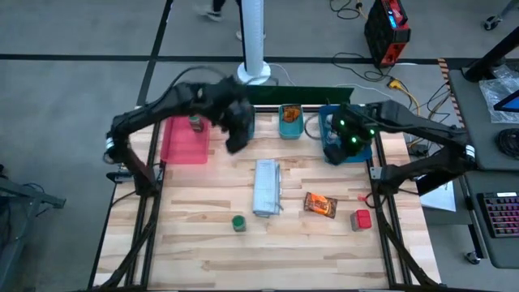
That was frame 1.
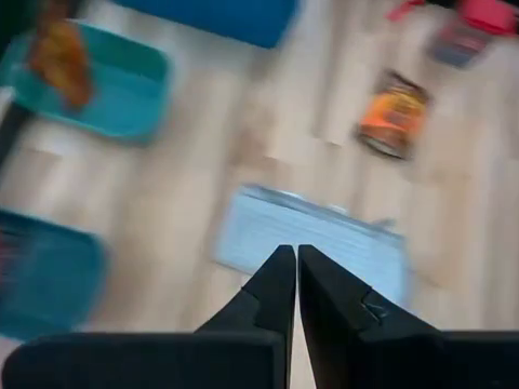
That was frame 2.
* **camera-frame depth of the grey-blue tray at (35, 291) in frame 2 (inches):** 13.9
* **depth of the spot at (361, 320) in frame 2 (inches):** 2.4
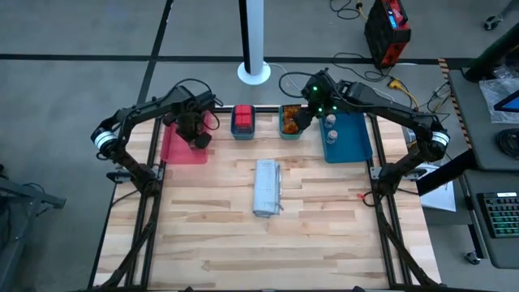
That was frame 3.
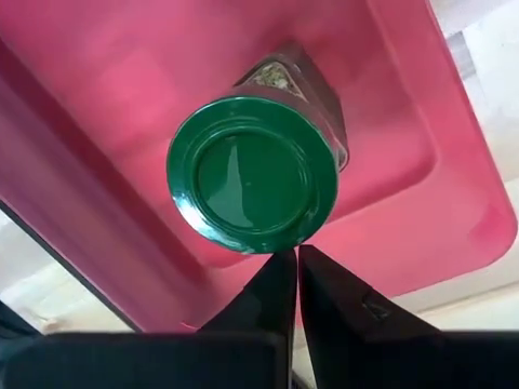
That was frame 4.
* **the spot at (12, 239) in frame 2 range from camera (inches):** 13.1
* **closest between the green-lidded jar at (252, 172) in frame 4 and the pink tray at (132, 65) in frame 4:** green-lidded jar
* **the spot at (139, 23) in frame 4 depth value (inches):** 6.9
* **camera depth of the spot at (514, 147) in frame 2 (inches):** 19.6
